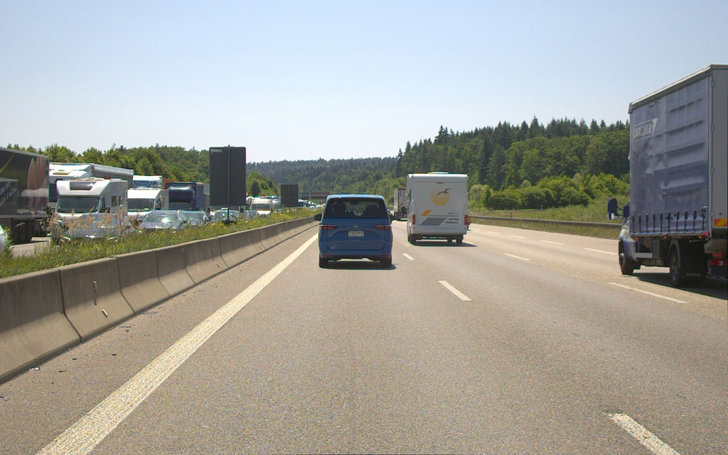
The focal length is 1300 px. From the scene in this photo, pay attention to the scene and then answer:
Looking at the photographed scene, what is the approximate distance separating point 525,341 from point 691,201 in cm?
1058

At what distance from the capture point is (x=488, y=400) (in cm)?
1034

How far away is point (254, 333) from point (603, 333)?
429cm

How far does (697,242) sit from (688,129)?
240cm

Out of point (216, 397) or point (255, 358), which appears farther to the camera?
point (255, 358)

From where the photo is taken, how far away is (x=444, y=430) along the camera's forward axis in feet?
29.3

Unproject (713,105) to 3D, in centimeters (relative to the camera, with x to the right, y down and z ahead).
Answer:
(626, -207, 2308)

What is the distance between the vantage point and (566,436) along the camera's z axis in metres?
8.77

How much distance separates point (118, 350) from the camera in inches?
537

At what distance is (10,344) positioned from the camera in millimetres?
11294

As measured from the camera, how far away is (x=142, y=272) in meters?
18.3

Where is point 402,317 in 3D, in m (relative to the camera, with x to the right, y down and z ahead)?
(0.57, 1.31, 18.01)

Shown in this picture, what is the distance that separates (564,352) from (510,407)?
4057 millimetres

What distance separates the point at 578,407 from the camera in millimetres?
9964

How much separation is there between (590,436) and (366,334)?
705 centimetres

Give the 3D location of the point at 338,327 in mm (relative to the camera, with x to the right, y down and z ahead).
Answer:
(-294, 1317, 16455)

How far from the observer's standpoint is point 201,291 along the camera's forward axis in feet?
76.7

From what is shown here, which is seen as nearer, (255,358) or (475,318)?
(255,358)

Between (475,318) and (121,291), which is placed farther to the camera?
(475,318)

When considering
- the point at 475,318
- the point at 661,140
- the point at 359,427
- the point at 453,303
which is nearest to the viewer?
the point at 359,427

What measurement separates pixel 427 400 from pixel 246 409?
4.91 feet

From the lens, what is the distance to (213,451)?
8.11 meters

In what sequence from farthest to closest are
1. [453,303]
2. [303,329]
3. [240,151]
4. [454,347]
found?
[240,151], [453,303], [303,329], [454,347]
